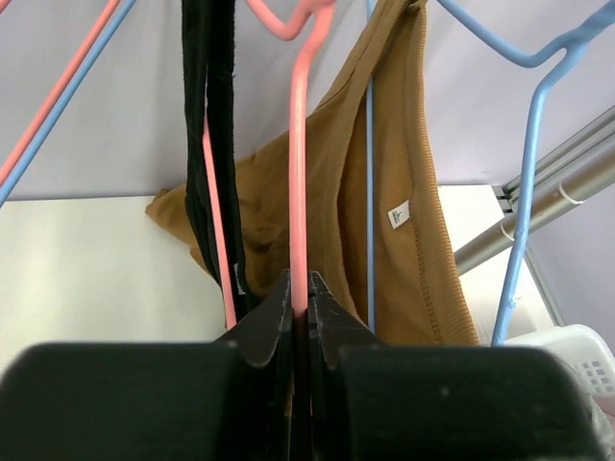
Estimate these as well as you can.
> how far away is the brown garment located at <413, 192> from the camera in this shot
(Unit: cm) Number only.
20.1
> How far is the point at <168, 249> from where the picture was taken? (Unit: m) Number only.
0.487
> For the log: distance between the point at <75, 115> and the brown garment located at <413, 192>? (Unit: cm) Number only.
34.0
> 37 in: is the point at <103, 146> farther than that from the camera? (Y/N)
N
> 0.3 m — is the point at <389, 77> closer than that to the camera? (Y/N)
Y
